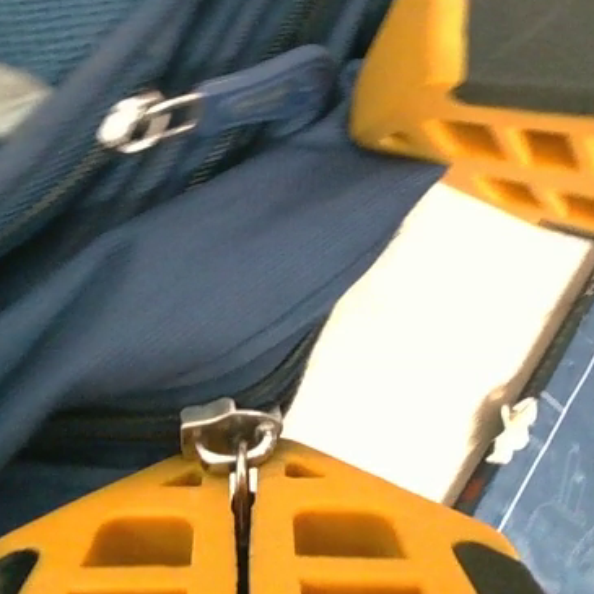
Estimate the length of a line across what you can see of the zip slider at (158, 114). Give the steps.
True size ≈ 1.8 cm
Opposite edges: (97, 139), (200, 98)
Apparent size = √((200 - 97)² + (139 - 98)²) = 111 px
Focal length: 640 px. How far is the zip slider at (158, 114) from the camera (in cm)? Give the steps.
Distance from the camera = focal length · true size / apparent size = 640 · 1.8 / 111 = 10.4 cm
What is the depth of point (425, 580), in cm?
5.8
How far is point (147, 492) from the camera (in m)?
0.08
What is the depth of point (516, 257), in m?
0.20
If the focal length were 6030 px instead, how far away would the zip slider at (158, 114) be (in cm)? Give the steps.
Distance from the camera = focal length · true size / apparent size = 6030 · 1.8 / 111 = 97.8 cm
